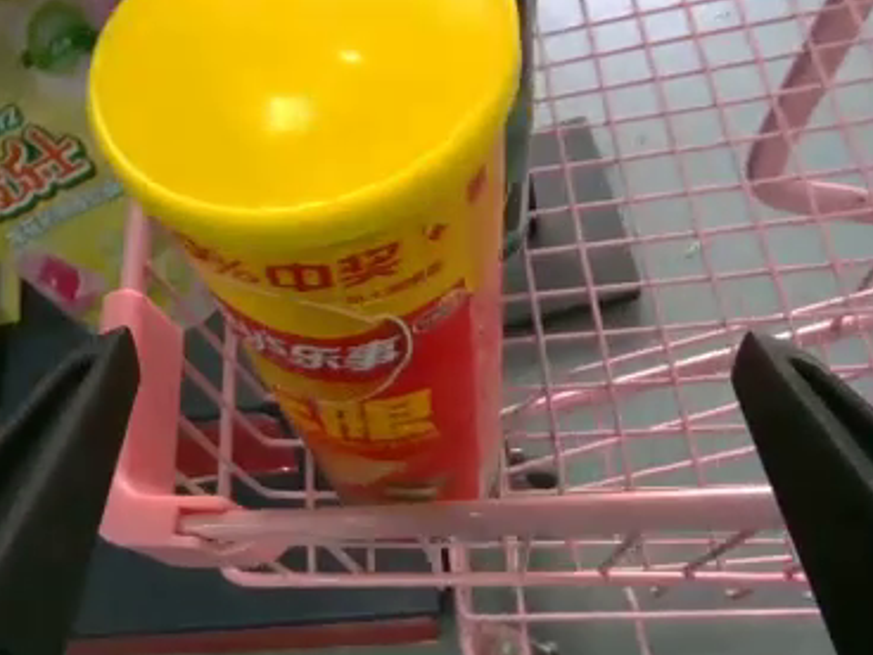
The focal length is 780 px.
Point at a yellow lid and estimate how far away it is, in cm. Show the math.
Position in the image: (304, 74)
Opposite edges: (91, 102), (508, 102)
Apparent size = 508 − 91 = 417 px
Actual size ≈ 6.4 cm
Depth = focal length × actual size ÷ apparent size = 780 × 6.4 ÷ 417 = 12.0 cm
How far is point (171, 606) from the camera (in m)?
0.847
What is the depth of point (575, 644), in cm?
79.9
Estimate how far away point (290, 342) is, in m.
0.146
